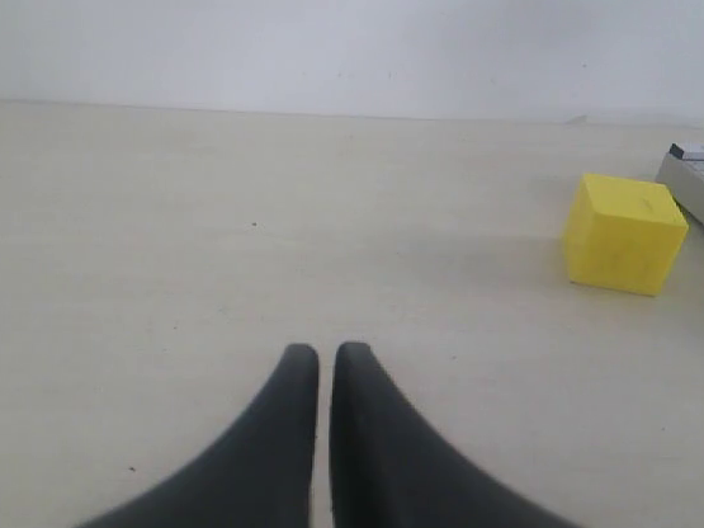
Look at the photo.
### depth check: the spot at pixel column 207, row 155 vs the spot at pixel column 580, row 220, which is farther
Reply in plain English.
The spot at pixel column 207, row 155 lies farther out.

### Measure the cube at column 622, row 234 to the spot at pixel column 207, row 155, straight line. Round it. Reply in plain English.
It's about 14 in.

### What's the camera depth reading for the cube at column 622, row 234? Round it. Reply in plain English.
It's about 18 in away.

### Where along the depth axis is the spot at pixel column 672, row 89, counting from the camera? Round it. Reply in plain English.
Somewhere near 27 in.

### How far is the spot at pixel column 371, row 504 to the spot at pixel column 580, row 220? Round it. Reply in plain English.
Somewhere around 17 in.

